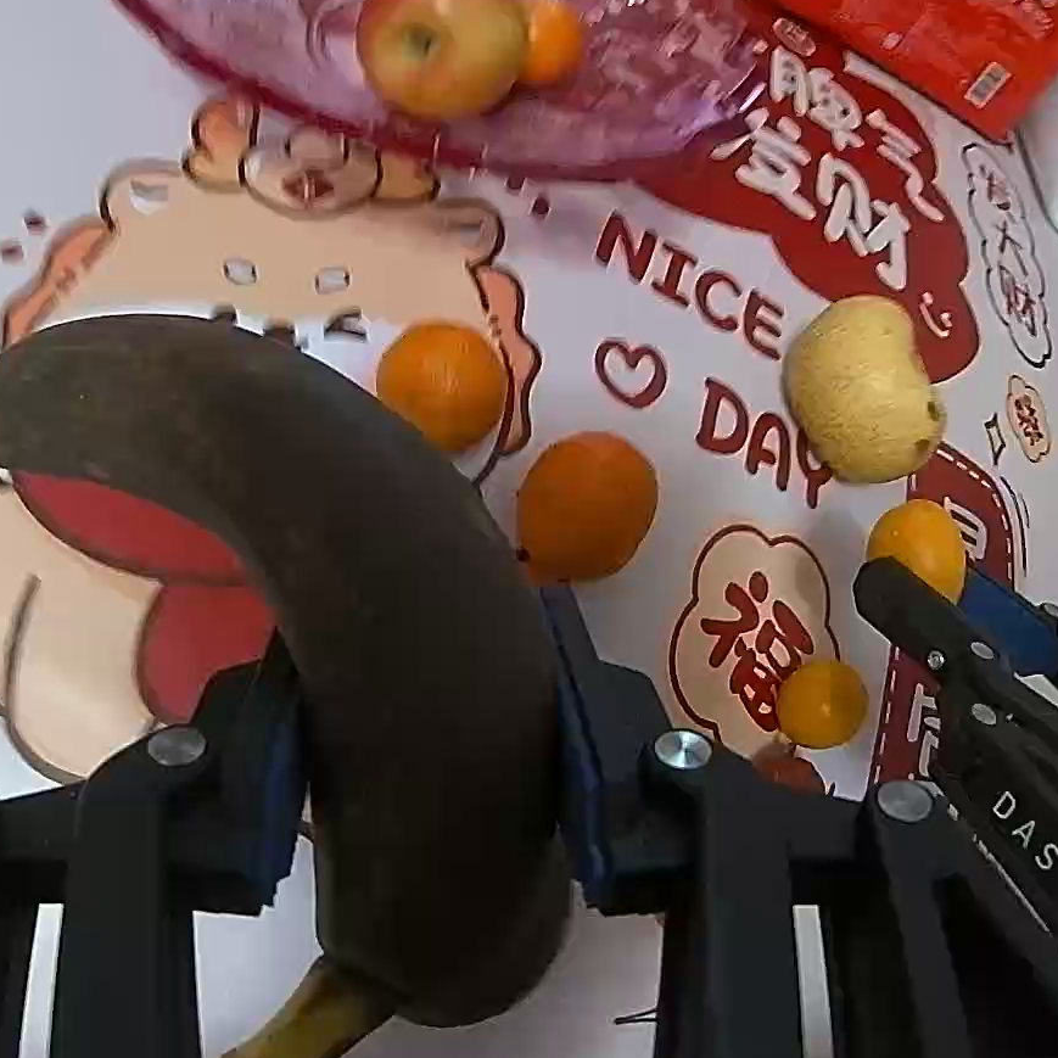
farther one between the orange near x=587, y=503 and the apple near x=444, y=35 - the apple
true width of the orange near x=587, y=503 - 4 centimetres
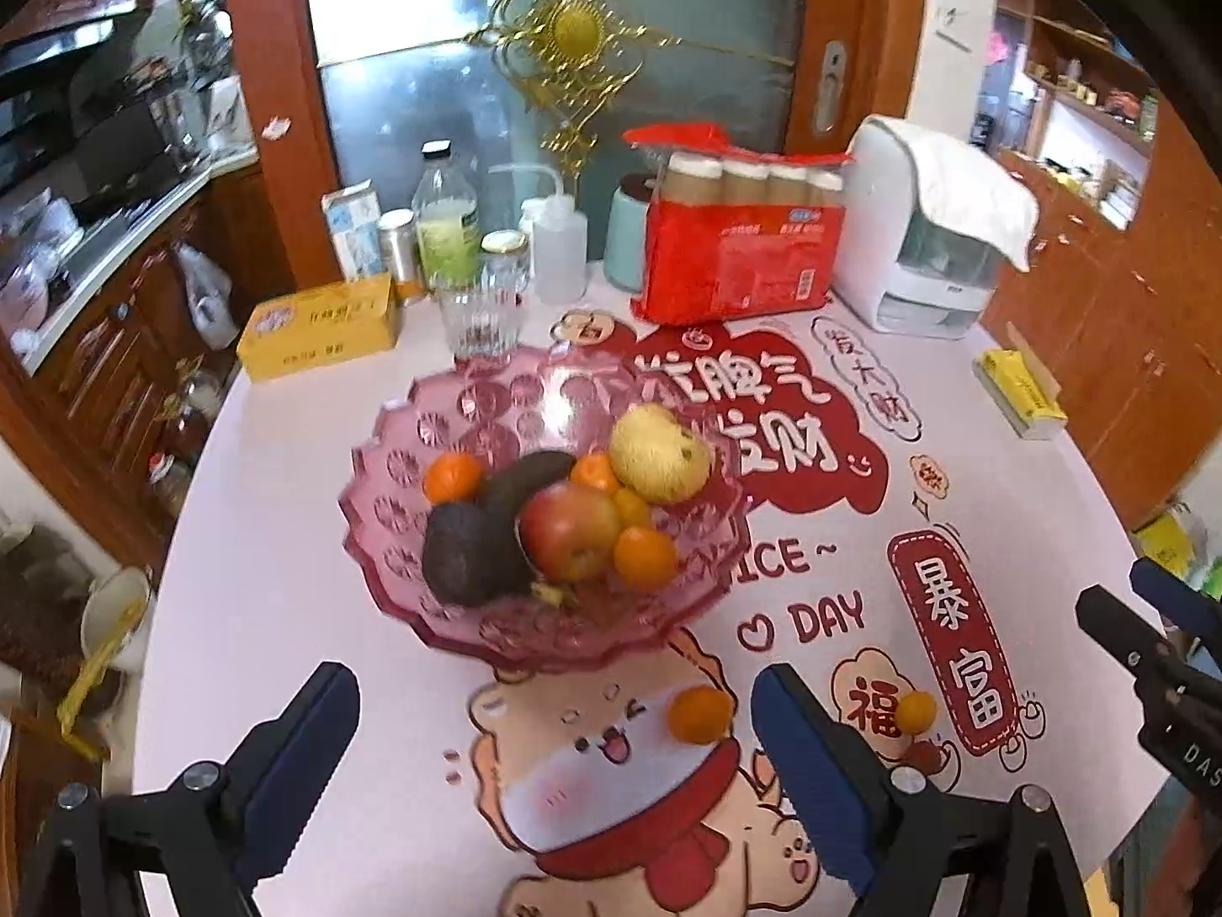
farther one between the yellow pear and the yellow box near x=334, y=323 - the yellow box
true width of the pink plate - 26 centimetres
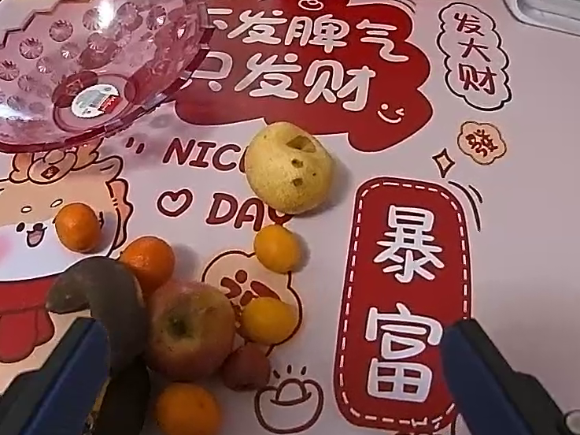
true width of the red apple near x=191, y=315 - 5 centimetres
